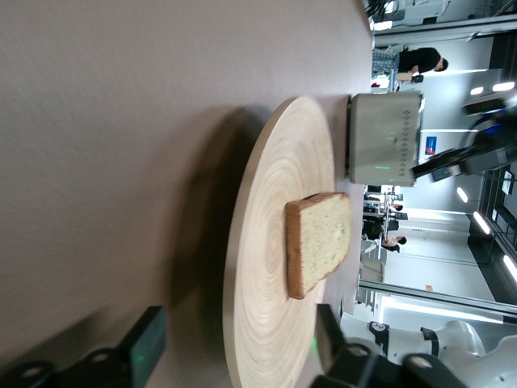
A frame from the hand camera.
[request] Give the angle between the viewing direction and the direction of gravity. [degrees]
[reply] 67
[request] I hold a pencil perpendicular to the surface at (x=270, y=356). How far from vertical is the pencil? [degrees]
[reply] 11
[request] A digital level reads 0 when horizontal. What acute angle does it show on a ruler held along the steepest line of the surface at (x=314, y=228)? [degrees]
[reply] 12
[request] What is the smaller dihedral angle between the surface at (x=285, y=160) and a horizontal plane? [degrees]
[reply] 9
